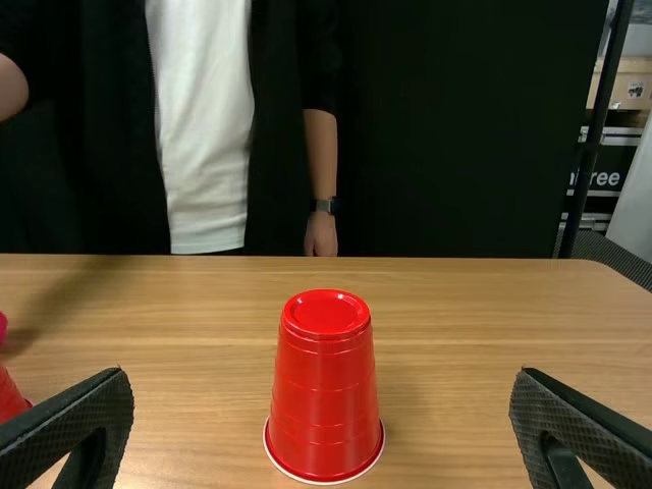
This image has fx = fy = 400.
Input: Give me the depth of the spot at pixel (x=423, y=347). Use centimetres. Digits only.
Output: 42.4
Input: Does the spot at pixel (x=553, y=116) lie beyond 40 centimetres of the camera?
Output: Yes.
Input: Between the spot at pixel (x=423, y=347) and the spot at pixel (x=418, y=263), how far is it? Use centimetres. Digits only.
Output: 22.3
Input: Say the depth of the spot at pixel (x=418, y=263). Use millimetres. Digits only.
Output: 627
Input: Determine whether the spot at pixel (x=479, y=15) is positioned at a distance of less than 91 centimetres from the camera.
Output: Yes.
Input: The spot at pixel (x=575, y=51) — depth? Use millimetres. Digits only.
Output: 747
